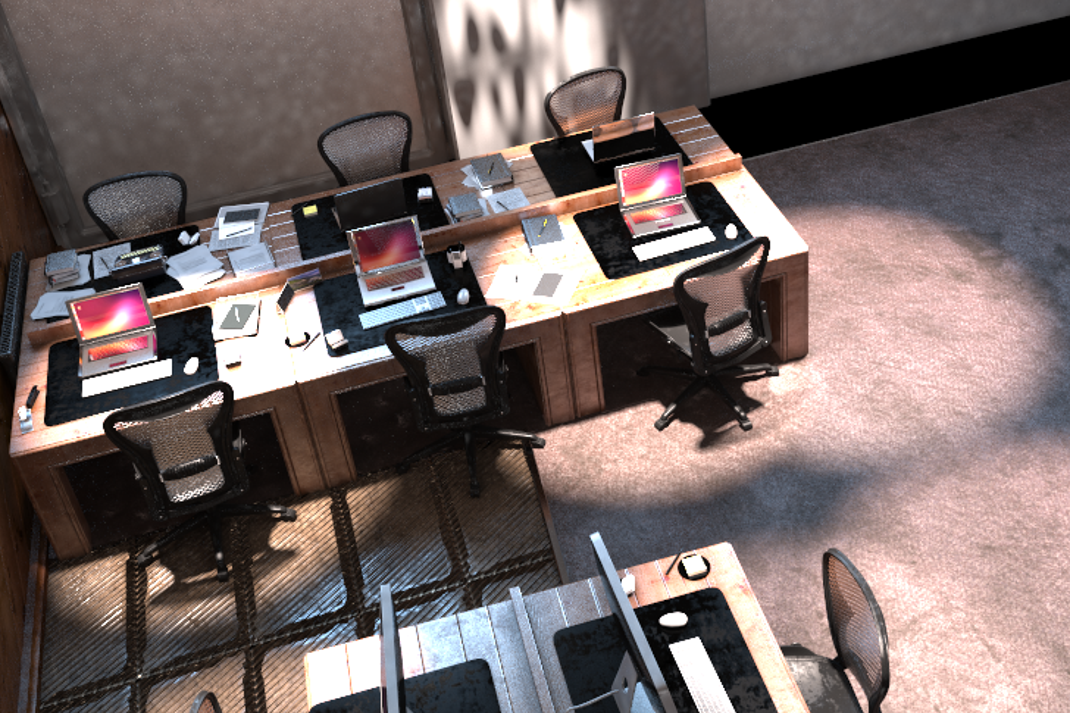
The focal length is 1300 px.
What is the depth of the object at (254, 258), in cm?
731.3
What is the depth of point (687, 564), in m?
5.19
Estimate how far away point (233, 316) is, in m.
6.83
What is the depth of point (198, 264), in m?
7.34
